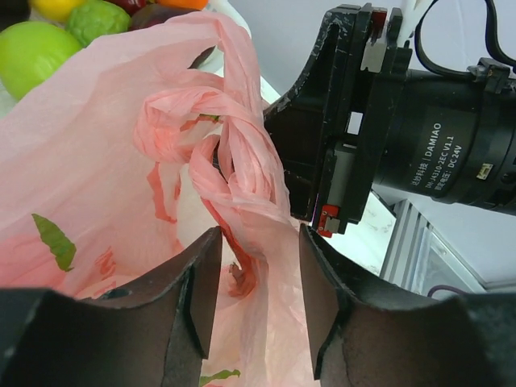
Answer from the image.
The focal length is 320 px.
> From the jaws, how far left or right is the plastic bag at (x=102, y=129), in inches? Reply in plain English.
Estimate: 3.3 inches to the left.
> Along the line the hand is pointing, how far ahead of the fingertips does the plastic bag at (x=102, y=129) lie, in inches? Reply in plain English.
2.1 inches more.
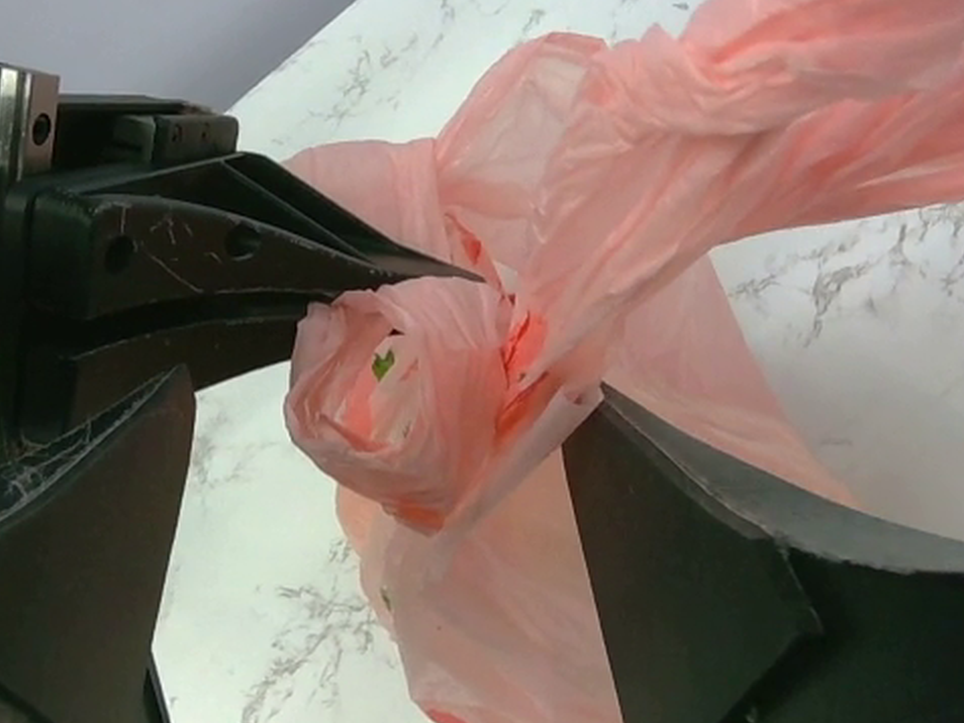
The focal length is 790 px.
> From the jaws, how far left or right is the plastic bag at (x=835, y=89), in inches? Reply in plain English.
Estimate: 2.9 inches to the right.
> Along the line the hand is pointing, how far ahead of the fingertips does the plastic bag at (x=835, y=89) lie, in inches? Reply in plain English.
0.9 inches more.
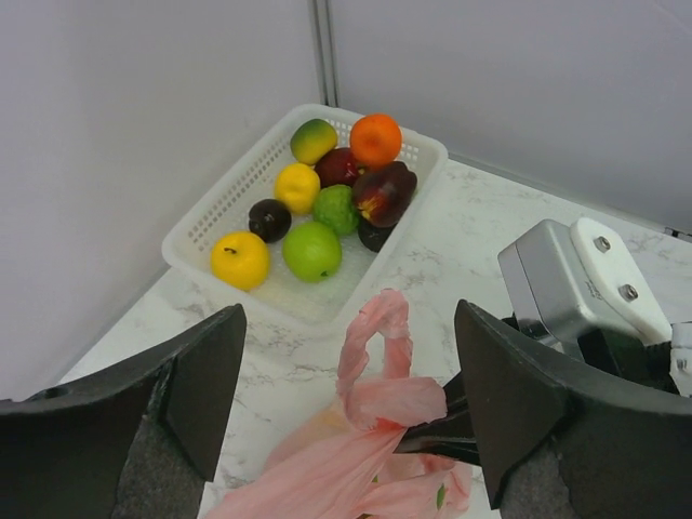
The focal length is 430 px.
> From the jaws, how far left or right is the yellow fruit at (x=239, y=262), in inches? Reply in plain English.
Estimate: 5.7 inches to the left.
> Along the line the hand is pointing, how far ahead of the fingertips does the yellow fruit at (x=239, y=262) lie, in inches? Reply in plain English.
10.6 inches more.
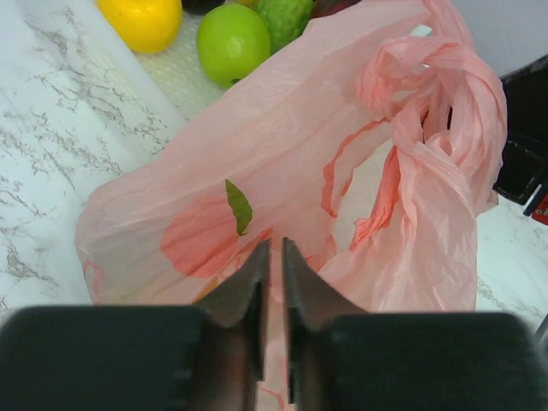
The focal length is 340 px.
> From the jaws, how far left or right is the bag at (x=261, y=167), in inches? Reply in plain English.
Estimate: 0.4 inches to the left.
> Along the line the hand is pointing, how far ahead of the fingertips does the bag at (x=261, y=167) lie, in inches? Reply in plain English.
3.2 inches more.
